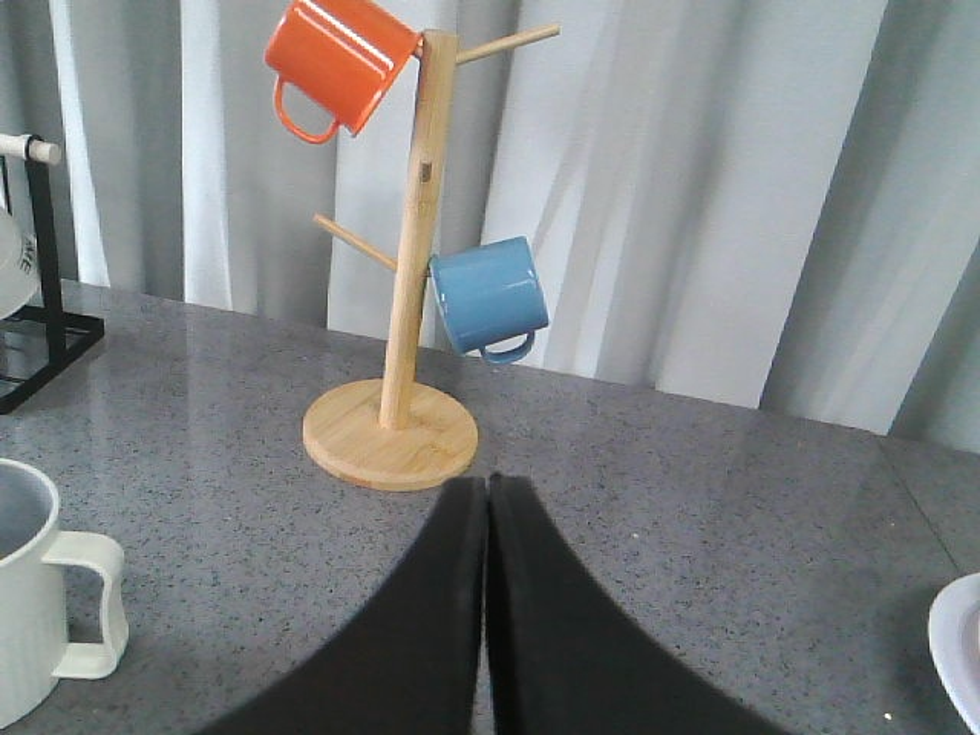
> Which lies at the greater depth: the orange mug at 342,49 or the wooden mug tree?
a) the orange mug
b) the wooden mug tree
b
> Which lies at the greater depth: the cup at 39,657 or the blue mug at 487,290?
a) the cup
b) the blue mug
b
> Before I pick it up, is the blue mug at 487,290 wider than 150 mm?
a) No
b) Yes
a
